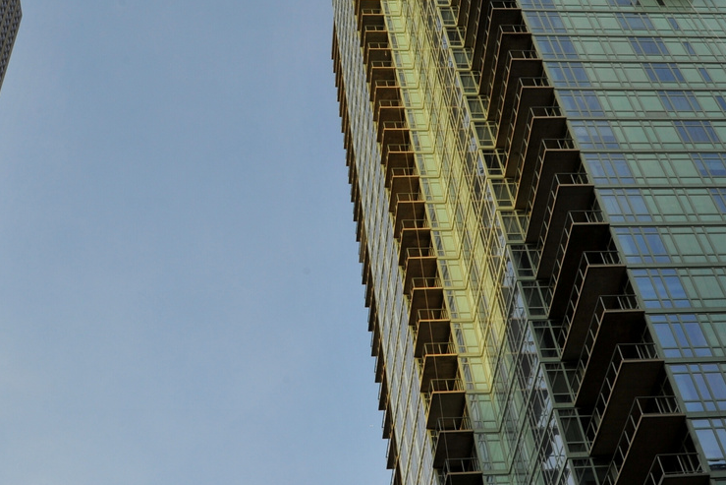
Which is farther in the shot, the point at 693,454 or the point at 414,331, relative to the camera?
the point at 414,331

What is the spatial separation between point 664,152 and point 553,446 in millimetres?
16359

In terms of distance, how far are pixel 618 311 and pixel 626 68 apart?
1945cm

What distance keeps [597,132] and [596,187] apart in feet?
15.2

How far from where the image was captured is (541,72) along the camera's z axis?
2268 inches

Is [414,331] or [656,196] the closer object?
[656,196]

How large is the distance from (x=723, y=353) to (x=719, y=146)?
1488cm

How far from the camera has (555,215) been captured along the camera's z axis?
50678 mm

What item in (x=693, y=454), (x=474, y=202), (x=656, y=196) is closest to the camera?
(x=693, y=454)

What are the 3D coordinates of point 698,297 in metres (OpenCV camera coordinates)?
(13.92, 2.23, 45.35)

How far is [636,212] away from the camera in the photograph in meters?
49.1

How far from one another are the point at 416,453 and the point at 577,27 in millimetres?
27031

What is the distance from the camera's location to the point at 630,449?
40.5 meters

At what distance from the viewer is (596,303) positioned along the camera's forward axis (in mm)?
45985

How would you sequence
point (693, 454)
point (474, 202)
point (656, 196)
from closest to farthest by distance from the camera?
point (693, 454) → point (656, 196) → point (474, 202)

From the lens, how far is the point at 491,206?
5779 centimetres

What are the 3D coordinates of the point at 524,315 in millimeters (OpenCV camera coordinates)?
(7540, 3364, 50886)

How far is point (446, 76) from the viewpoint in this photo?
70349 mm

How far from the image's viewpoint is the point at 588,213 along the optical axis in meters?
49.6

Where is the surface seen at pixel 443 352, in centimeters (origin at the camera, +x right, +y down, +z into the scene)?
(458, 625, 6198)

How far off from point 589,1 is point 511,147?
1203 cm

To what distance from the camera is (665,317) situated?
44166 millimetres

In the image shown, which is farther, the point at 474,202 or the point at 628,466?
the point at 474,202
